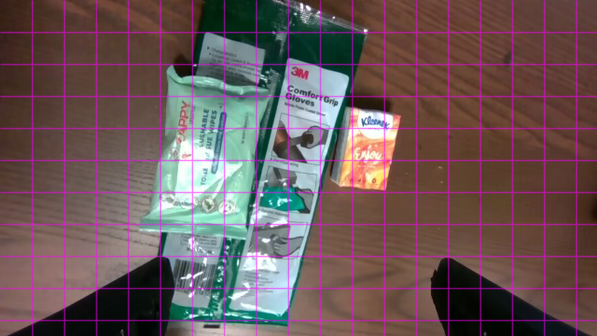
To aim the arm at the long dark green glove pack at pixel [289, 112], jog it 0.01 meters left and 0.00 meters up.
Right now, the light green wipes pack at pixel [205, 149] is 0.16 meters from the gripper tips.
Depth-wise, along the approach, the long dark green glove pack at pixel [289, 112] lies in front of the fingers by 0.18 meters.
